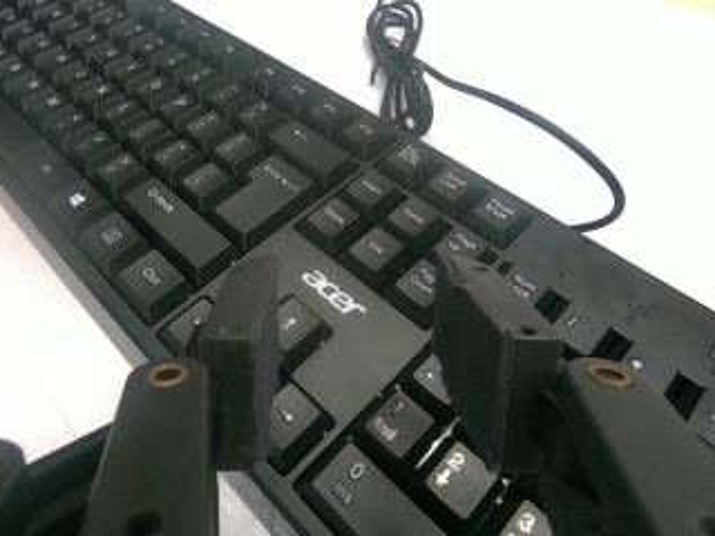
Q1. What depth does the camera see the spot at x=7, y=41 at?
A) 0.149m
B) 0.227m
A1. B

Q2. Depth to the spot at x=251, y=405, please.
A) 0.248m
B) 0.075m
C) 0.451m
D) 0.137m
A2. B

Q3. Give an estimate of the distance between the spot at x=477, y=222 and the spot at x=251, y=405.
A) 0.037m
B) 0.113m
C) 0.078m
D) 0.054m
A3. B

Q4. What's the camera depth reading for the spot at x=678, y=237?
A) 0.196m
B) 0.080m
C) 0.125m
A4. A

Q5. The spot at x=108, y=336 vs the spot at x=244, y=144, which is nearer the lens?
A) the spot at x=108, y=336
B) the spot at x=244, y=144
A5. A

